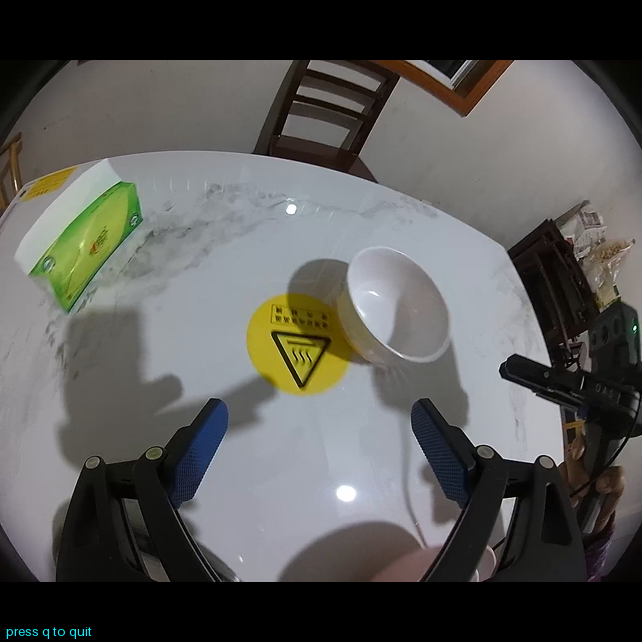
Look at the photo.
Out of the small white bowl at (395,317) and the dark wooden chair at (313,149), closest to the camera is the small white bowl.
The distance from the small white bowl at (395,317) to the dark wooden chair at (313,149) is 76 cm.
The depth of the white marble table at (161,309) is 19 cm.
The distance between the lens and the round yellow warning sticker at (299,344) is 22 cm.
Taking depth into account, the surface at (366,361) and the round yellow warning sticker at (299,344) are 7 cm apart.
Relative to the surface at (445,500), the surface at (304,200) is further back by 10 cm.
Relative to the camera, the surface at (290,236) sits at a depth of 27 cm.
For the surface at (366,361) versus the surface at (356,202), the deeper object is the surface at (356,202).
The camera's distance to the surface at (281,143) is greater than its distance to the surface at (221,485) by 50 cm.
